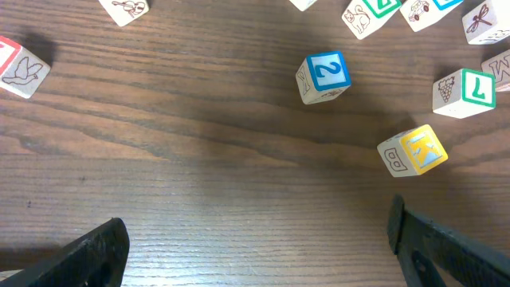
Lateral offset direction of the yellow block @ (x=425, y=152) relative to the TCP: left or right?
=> right
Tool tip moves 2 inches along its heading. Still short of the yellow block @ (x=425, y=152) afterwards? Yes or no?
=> yes
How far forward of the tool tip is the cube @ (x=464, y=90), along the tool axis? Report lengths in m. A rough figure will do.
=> about 0.14 metres
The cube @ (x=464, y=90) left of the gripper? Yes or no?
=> no
